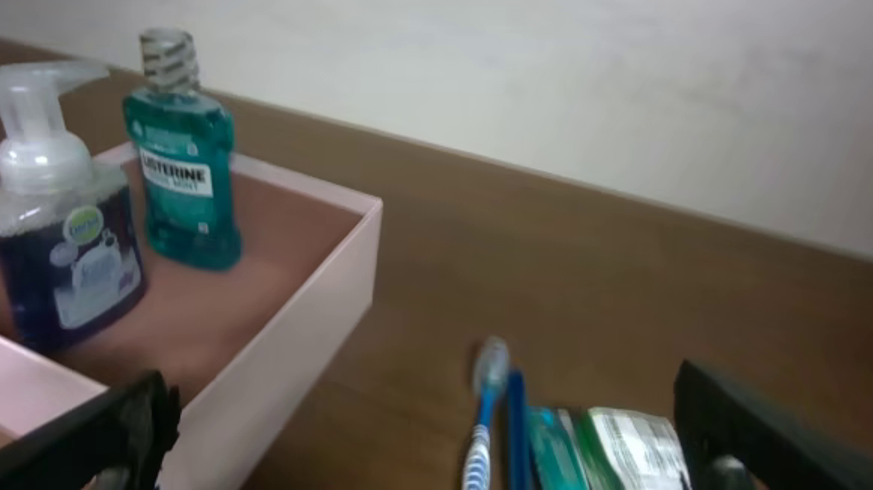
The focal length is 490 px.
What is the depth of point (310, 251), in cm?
37.6
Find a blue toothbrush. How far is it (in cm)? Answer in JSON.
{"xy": [490, 372], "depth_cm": 31.4}
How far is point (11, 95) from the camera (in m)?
0.240
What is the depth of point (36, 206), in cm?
25.8
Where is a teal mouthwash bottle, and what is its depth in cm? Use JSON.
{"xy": [176, 120], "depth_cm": 31.5}
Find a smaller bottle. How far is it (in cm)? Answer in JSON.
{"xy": [50, 217], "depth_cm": 26.4}
